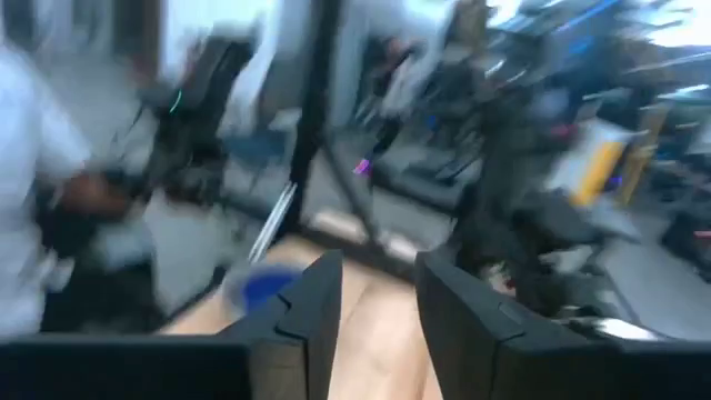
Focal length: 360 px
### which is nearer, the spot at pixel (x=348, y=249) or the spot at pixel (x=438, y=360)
The spot at pixel (x=438, y=360)

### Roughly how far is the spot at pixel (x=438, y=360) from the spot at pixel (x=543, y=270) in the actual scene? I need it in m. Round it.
0.44 m

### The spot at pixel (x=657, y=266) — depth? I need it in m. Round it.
3.30 m

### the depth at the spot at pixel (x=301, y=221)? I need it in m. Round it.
0.84 m

